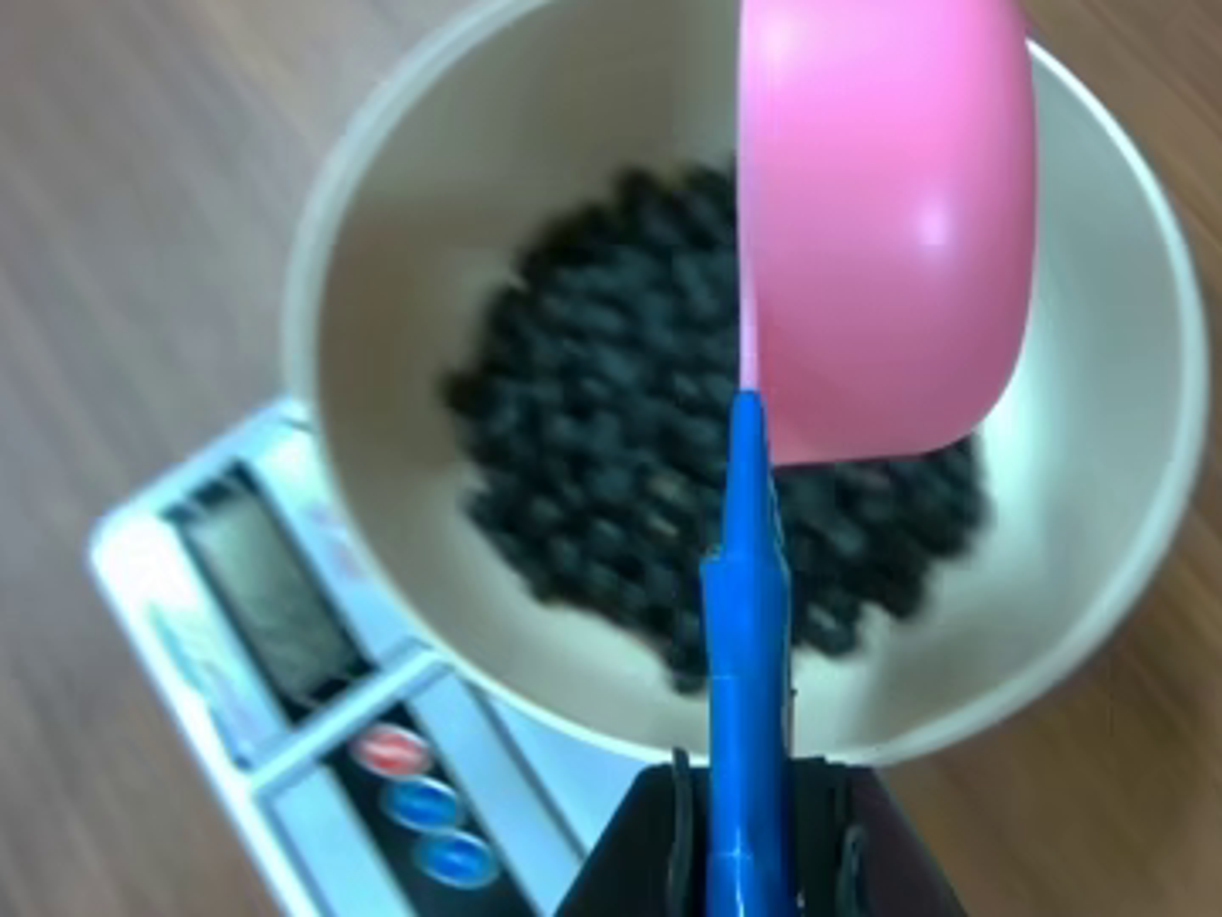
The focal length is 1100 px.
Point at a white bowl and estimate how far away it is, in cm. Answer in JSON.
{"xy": [571, 83], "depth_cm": 24.4}
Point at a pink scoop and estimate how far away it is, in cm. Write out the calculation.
Pixel: (884, 110)
Endpoints: (741, 190), (1033, 190)
Size in pixels = 1033 − 741 = 292 px
Real size ≈ 3.4 cm
Depth = focal length × real size / size in pixels = 1100 × 3.4 / 292 = 12.8 cm
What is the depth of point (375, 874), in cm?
24.6
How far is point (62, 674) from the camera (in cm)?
27.3
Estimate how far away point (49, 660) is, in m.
0.274
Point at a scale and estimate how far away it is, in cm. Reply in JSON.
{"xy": [415, 806], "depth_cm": 24.9}
